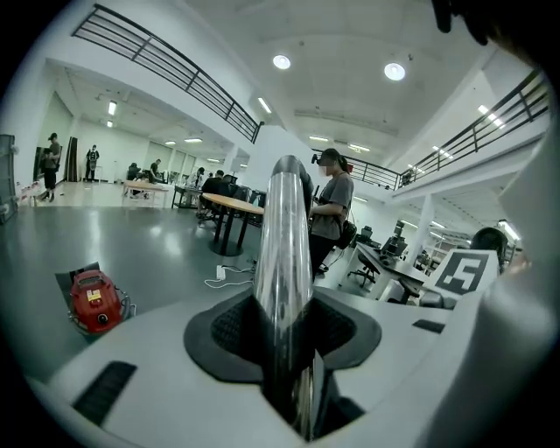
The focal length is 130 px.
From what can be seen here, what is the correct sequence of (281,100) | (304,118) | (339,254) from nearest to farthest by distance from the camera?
1. (339,254)
2. (281,100)
3. (304,118)

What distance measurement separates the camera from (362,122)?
514.9 cm

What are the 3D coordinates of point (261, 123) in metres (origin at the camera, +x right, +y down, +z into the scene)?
(-0.797, -4.183, 4.864)

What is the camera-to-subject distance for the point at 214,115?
298.4cm

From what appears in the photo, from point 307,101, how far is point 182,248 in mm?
7725

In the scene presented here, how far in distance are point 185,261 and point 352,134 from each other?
9286mm

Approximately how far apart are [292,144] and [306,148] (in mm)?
532

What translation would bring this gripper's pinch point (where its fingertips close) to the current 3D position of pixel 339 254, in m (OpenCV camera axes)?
(1.850, 0.971, 3.781)

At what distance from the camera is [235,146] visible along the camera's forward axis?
4.200 m

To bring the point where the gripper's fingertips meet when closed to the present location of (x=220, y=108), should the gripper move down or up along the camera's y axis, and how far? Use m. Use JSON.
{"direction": "up", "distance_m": 3.625}

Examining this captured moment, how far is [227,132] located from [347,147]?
730.7cm

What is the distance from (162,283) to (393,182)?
300.19 inches

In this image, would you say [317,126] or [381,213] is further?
[317,126]

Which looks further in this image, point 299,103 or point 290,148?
point 299,103

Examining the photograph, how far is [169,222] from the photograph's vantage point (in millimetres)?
2198

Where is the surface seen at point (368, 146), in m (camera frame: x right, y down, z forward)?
(5.577, -4.724, 6.726)

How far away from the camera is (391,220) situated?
542.2 centimetres

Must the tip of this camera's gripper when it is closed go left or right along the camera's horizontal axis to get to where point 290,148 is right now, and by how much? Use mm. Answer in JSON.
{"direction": "right", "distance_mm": 383}

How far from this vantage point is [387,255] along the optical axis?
0.987 meters

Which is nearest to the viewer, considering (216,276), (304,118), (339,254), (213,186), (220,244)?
(216,276)

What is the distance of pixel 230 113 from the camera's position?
3.574 meters

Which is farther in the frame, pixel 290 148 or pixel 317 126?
pixel 317 126

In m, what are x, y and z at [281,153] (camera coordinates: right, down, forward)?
(0.051, -2.451, 4.441)

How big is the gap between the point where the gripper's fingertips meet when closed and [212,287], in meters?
1.382

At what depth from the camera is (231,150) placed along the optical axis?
417.7 cm

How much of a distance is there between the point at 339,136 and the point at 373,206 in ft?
16.035

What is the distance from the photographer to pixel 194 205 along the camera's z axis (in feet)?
12.385
